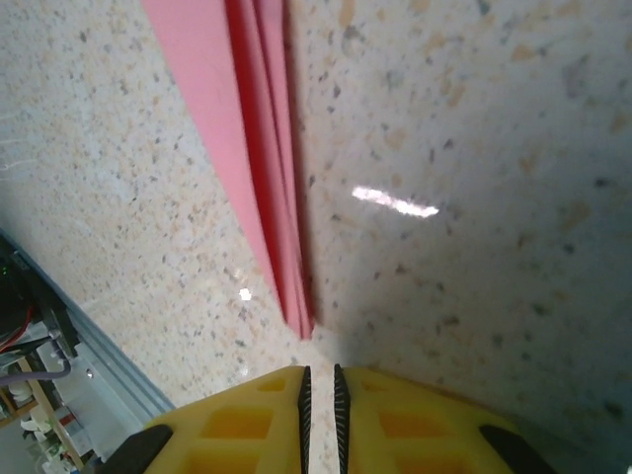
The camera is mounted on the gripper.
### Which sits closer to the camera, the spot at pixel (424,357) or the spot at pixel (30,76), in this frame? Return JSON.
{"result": "spot at pixel (424,357)"}

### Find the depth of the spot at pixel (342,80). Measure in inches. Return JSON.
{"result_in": 2.6}

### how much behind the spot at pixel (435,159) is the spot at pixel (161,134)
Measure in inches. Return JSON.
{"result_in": 2.1}

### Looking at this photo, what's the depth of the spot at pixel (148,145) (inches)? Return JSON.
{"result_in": 4.7}

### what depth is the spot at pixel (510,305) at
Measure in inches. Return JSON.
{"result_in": 2.4}

